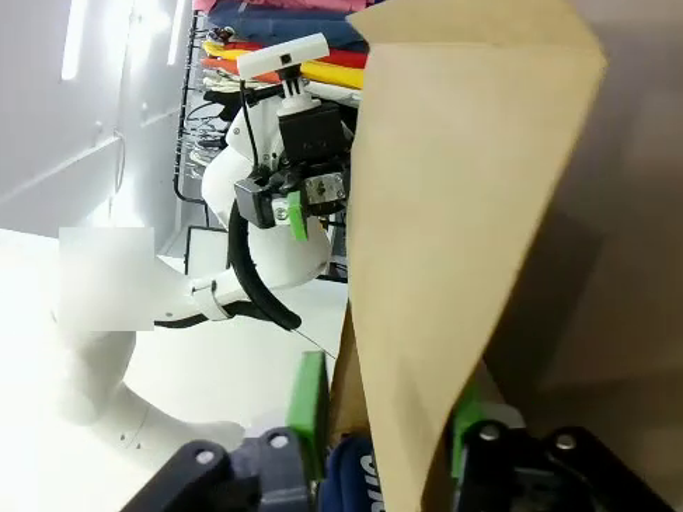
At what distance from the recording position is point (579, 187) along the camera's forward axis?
225 mm

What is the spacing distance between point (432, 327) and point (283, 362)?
6.007 ft

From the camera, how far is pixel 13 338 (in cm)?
172.5

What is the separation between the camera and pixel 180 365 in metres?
1.850

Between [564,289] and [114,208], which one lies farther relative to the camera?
[114,208]

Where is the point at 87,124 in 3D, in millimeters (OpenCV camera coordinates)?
(-1916, -963, 3410)

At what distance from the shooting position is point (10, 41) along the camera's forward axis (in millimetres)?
2119

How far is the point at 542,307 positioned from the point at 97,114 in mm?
3987

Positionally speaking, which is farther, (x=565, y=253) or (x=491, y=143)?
(x=565, y=253)

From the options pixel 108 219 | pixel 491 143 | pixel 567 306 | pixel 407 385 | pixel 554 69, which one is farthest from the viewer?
pixel 108 219

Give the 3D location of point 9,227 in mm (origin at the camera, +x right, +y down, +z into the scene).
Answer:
(-1944, -143, 2533)

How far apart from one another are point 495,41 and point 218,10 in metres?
1.833

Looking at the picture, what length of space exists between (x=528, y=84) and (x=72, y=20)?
347.3 centimetres

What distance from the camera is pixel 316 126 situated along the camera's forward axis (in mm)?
393

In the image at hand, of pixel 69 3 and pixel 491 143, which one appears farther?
pixel 69 3

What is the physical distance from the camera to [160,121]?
17.015 feet

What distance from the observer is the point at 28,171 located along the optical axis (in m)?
2.674

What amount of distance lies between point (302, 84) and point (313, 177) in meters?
0.084

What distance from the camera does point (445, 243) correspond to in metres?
0.156

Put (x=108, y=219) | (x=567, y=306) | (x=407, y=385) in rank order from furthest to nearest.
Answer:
(x=108, y=219), (x=567, y=306), (x=407, y=385)

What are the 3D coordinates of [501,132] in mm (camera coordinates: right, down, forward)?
(43, -33, 131)

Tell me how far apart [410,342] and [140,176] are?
5203mm

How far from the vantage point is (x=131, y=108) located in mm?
4224
